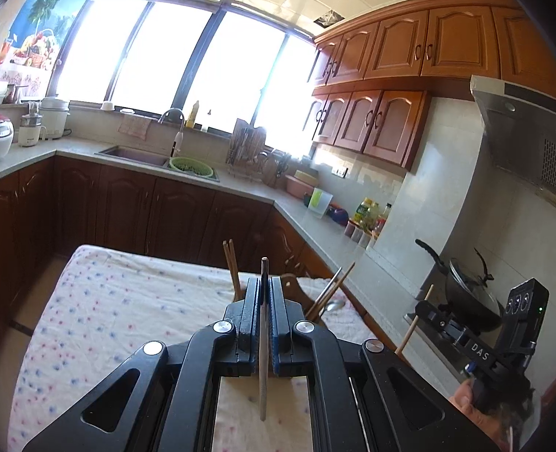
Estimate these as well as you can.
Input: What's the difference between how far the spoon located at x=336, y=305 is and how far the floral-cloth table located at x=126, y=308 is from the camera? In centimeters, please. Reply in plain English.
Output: The gap is 30.2 centimeters.
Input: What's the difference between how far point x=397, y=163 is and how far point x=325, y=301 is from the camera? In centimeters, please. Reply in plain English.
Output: The gap is 57.6 centimeters.
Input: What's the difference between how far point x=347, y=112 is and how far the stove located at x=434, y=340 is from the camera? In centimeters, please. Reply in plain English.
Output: The gap is 82.1 centimeters.
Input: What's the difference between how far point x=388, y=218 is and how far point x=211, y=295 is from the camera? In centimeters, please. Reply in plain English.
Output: The gap is 51.3 centimeters.
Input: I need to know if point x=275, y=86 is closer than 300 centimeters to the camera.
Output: yes
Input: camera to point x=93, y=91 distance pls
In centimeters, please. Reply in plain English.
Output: It's 117.6 centimeters away.
